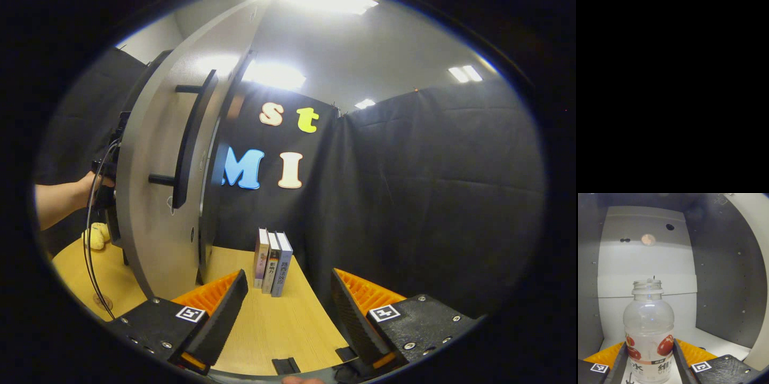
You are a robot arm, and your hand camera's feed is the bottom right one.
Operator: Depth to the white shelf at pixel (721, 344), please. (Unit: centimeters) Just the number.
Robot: 27.0
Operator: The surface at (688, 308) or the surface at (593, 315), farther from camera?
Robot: surface at (688, 308)
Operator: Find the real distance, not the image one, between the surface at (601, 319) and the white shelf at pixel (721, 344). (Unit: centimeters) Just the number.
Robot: 38.7
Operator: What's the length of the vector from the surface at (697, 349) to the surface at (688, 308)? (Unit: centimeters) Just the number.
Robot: 32.2
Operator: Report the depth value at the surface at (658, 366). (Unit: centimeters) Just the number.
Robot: 10.3
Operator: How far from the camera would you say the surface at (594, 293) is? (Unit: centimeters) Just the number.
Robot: 23.5
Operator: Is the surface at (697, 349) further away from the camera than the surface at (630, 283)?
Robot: nope
